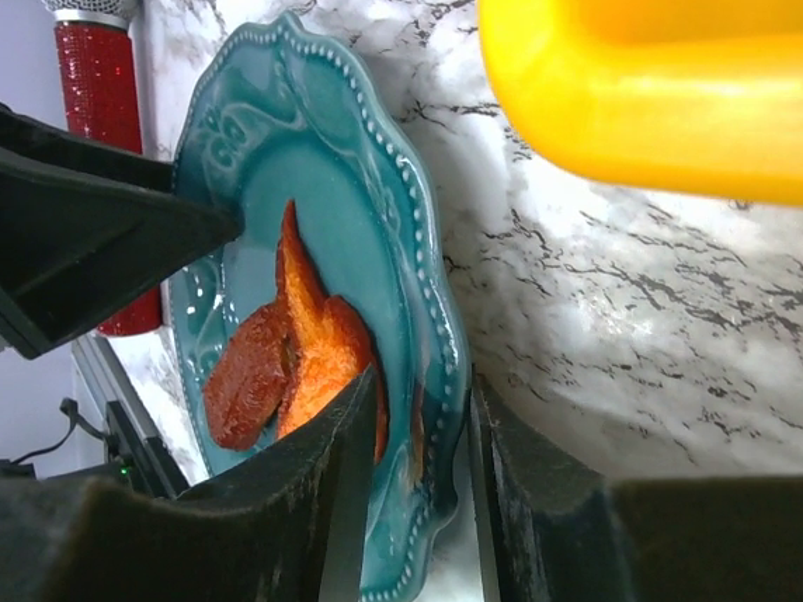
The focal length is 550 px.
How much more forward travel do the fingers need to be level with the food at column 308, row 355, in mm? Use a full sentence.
To be level with the food at column 308, row 355, the gripper must still advance 26 millimeters.

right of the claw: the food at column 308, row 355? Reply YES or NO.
NO

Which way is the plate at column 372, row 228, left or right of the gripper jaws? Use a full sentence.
From the hand's current position, the plate at column 372, row 228 is to the left.

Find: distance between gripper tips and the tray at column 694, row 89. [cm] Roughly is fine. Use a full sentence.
Measured at the fingertips, my distance to the tray at column 694, row 89 is 12 centimeters.

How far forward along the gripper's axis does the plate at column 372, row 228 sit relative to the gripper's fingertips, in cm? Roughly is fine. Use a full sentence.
Along the gripper's pointing direction, the plate at column 372, row 228 lies ahead of the fingertips by 5 centimeters.

